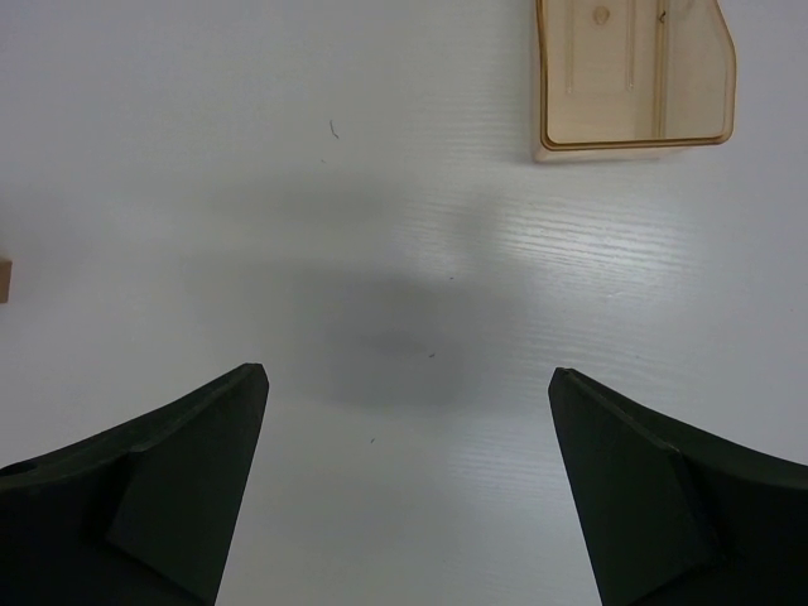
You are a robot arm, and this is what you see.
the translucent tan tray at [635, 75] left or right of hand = right
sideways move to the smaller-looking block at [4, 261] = 27 centimeters left
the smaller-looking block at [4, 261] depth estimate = 33 centimeters
